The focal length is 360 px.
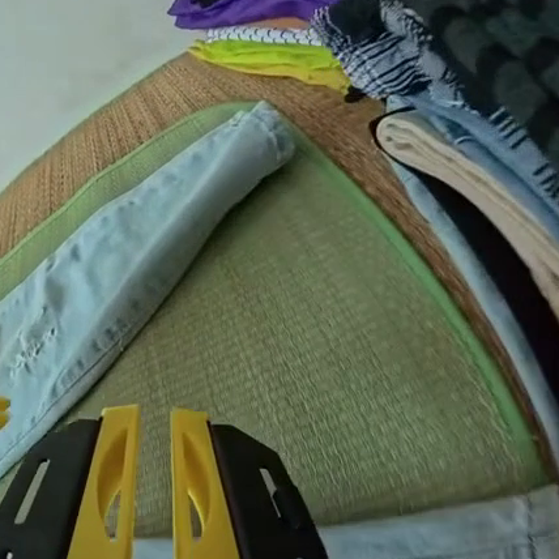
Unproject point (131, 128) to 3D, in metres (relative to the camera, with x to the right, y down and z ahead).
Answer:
(-0.230, -0.276, 0.605)

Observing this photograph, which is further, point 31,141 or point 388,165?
point 31,141

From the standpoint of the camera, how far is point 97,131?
0.67m

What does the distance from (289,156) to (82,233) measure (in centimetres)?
27.7

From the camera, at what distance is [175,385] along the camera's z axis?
278 mm

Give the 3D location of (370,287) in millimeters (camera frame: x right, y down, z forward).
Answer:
(68, 4, 286)

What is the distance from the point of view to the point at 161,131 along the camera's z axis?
21.68 inches

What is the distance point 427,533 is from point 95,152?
70.3 cm

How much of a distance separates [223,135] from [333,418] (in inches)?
13.49

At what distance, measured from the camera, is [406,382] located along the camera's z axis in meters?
0.24

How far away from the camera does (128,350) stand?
12.43 inches

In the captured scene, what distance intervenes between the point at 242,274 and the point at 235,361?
0.08m

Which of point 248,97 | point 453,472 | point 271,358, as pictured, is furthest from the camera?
point 248,97

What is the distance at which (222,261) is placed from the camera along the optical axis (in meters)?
0.34

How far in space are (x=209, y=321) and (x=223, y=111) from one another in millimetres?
339

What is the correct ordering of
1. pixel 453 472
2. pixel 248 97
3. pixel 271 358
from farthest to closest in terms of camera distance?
pixel 248 97 > pixel 271 358 > pixel 453 472

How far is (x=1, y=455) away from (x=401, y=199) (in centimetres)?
48.4

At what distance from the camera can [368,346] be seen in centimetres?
25.9

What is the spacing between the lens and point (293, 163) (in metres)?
0.40

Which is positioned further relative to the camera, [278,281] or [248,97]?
[248,97]

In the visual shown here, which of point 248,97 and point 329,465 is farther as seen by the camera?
point 248,97

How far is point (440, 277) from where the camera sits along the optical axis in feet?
0.92

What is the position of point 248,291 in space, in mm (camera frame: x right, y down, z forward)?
(-25, 10, 312)
